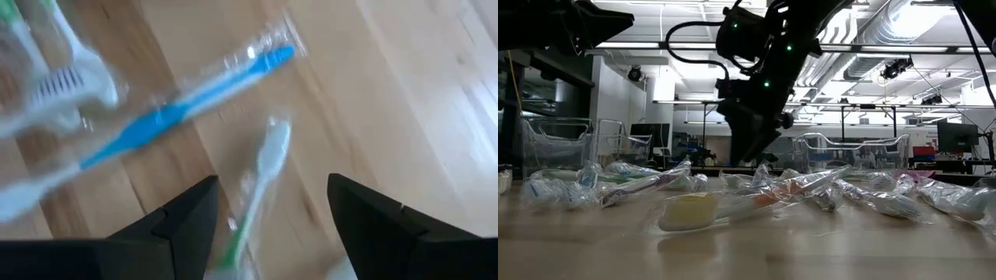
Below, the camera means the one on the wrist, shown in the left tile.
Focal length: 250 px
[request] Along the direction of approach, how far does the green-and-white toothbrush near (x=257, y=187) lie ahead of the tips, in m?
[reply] 0.026 m.
